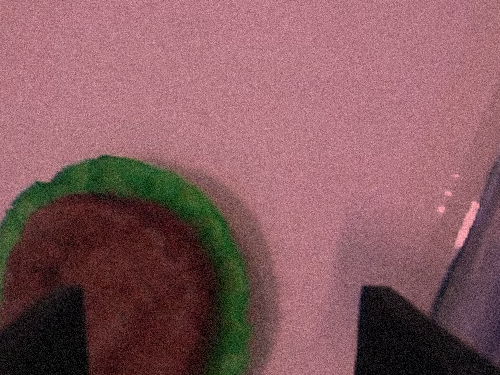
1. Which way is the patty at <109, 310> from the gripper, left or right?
For the patty at <109, 310>, it's left.
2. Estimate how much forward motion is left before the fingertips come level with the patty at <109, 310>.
Still 90 mm.
